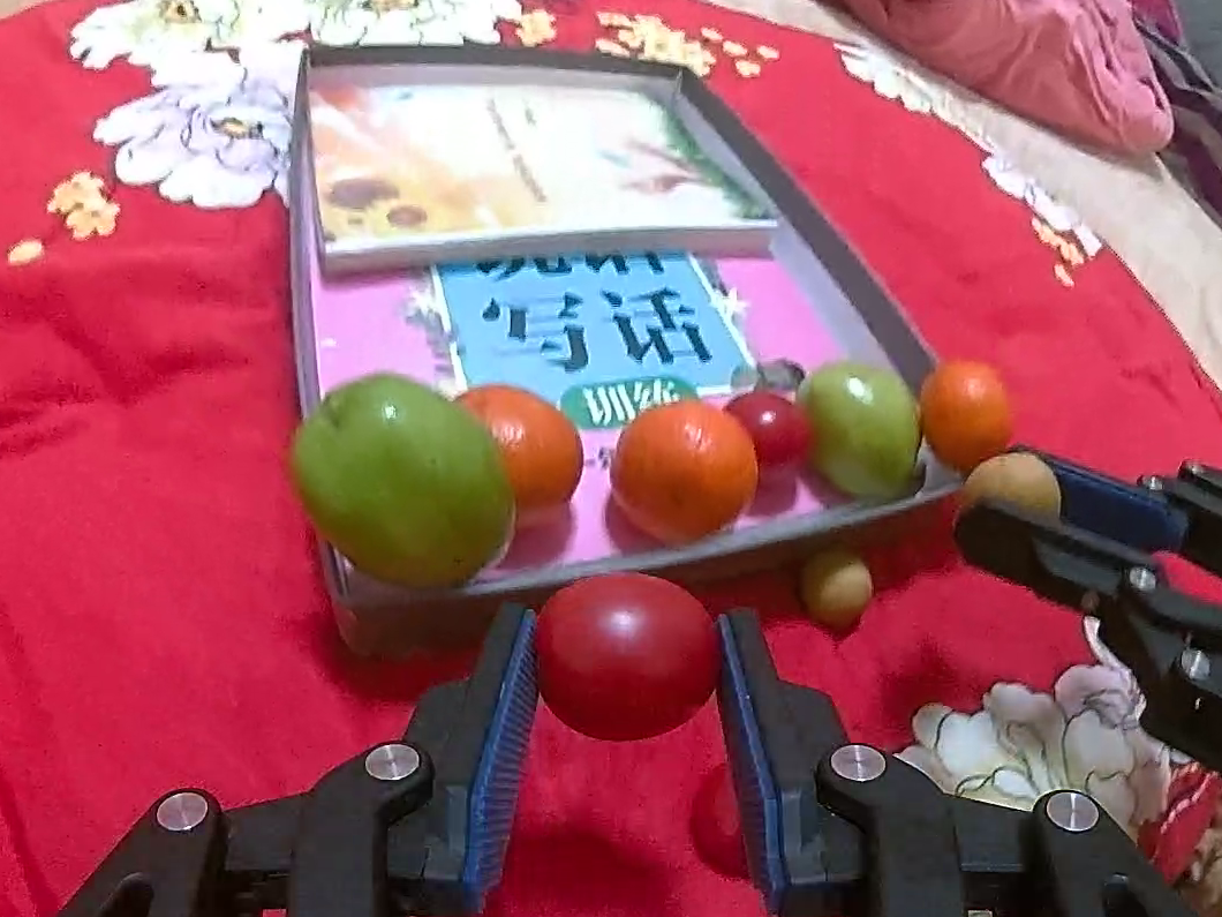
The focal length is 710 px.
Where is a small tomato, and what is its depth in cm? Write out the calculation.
Location: (770, 425)
Edge pixels: (752, 391), (799, 466)
Size in pixels = √((799 - 752)² + (466 - 391)²) = 89 px
Actual size ≈ 2.8 cm
Depth = focal length × actual size / size in pixels = 710 × 2.8 / 89 = 22.3 cm
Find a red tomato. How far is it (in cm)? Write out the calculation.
Location: (628, 655)
Edge pixels: (619, 575), (638, 740)
Size in pixels = √((638 - 619)² + (740 - 575)²) = 166 px
Actual size ≈ 2.7 cm
Depth = focal length × actual size / size in pixels = 710 × 2.7 / 166 = 11.5 cm
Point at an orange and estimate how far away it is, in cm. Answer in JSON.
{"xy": [966, 413], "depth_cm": 21.4}
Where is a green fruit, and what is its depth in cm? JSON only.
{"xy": [404, 480], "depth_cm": 13.5}
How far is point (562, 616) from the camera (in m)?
0.111
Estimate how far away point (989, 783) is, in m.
0.192
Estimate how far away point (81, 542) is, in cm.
15.8
